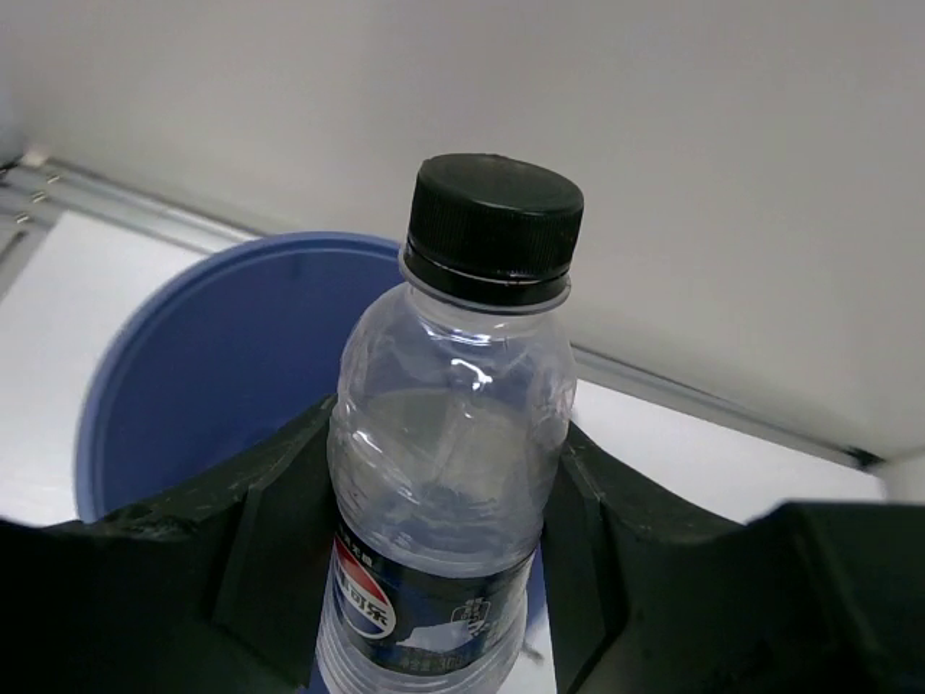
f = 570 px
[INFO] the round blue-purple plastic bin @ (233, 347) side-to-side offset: 135 mm to the left.
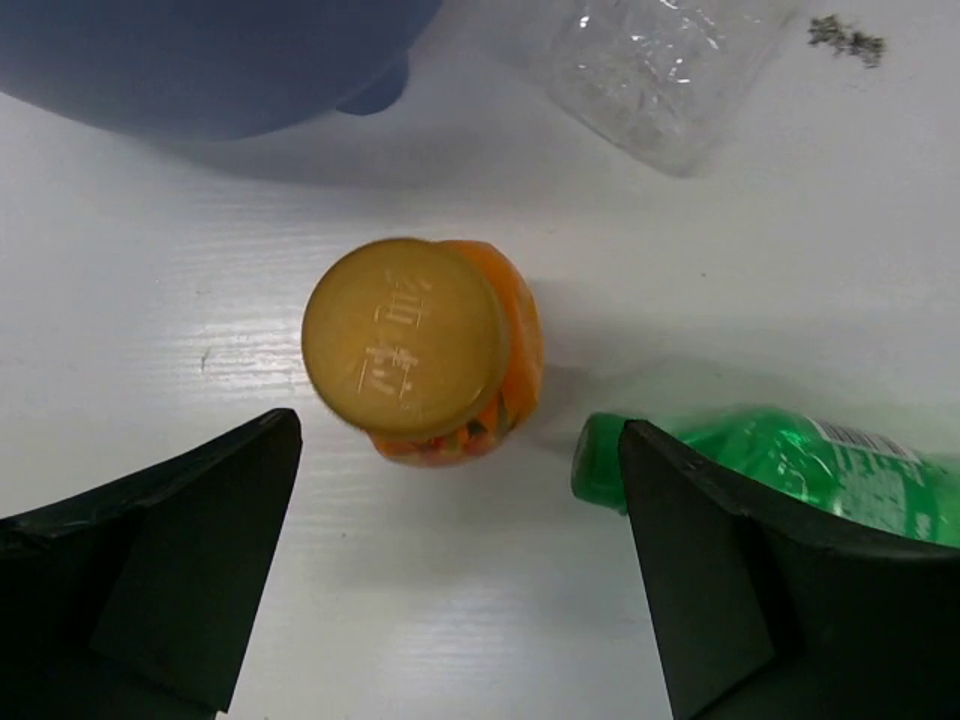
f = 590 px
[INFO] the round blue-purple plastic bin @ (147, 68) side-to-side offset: 82 mm to the left.
